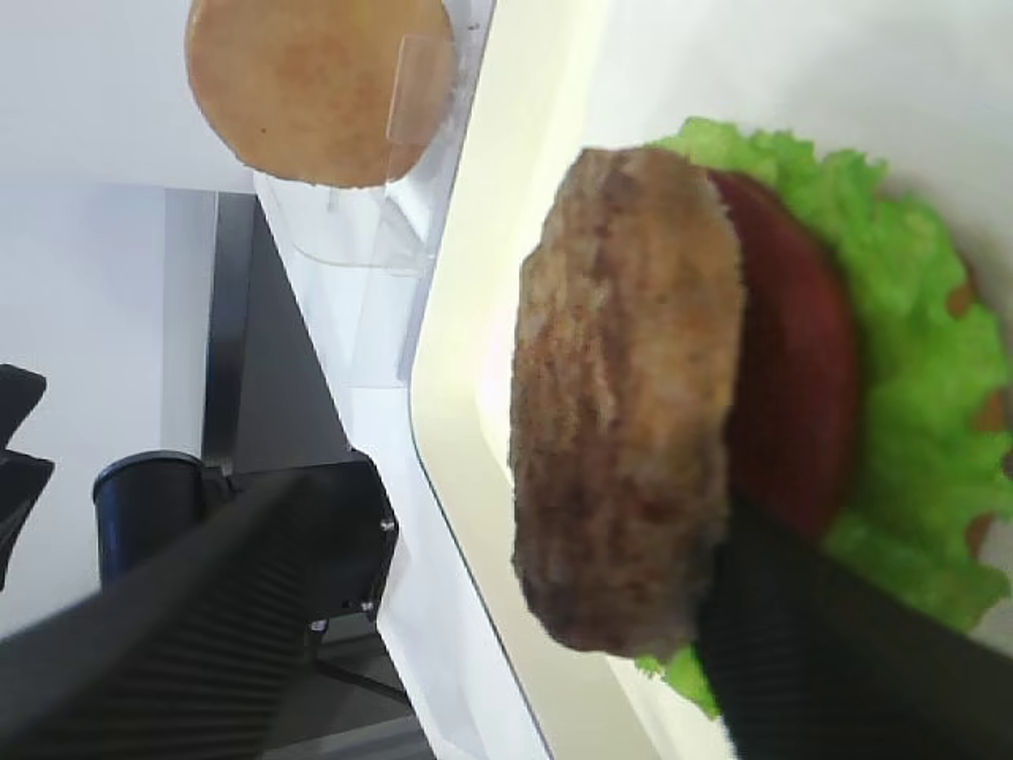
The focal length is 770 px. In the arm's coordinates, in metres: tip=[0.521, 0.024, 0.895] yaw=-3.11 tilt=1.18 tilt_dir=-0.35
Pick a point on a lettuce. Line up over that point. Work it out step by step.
Lettuce: at (929, 474)
Where the gripper would land: (832, 484)
Error right in the picture ≈ 0.034 m
Error up in the picture ≈ 0.009 m
Picture right, in the arm's axes = (cos(yaw), sin(yaw)) = (cos(-3.11), sin(-3.11)) = (-1.000, -0.032)
Picture up, in the arm's axes = (-sin(yaw), cos(yaw)) = (0.032, -1.000)
Move = error right × picture right + error up × picture up = 0.034 × (-1.000, -0.032) + 0.009 × (0.032, -1.000) = (-0.034, -0.010) m
Target = tip + move = (0.521, 0.024) + (-0.034, -0.010) = (0.487, 0.014) m
Length of the move = √((-0.034)² + (-0.010)²) = 0.035 m
Lined up already (within 0.02 m)? 0.035 ≥ 0.02, so no
